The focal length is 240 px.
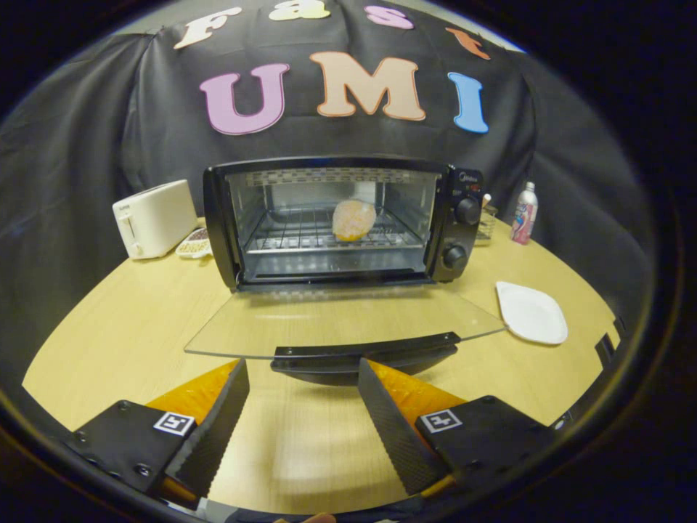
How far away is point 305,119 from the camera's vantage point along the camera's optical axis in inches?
23.13

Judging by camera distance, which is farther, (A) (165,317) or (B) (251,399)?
(A) (165,317)

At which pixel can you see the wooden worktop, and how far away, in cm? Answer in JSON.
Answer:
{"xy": [130, 341], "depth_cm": 21.1}

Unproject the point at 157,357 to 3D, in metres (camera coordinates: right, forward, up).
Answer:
(-0.230, 0.200, -0.137)

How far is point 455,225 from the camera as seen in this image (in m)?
0.299

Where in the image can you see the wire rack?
[289,235]

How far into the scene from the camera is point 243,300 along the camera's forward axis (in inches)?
12.90

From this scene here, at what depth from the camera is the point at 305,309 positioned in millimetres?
314

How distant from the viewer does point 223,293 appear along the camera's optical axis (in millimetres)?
338

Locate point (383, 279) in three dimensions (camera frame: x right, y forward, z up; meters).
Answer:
(0.051, 0.335, -0.028)

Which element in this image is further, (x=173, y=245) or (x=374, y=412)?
(x=173, y=245)

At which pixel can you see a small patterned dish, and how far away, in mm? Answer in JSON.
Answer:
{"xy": [195, 245], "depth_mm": 447}

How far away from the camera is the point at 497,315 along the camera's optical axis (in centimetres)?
29.8

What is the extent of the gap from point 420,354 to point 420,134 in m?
0.760

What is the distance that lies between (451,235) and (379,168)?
147 millimetres

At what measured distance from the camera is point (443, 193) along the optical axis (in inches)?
10.89

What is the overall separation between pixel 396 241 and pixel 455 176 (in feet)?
0.489

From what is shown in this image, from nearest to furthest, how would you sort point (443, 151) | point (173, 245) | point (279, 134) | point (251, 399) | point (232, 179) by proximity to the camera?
point (251, 399)
point (232, 179)
point (173, 245)
point (279, 134)
point (443, 151)

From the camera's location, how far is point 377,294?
13.90 inches

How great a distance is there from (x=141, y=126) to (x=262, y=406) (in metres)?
1.020
